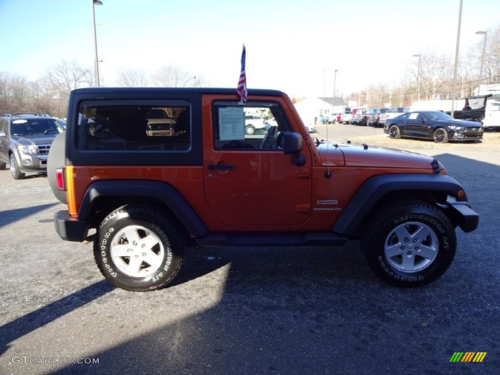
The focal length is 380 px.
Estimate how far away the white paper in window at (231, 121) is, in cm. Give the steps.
Edges: (232, 106), (232, 140)
Physical size ≈ 32.6 cm
Size in the image = 140 - 106 = 34 px
Depth = focal length * physical size / size in the image = 380 * 32.6 / 34 = 364.4 cm
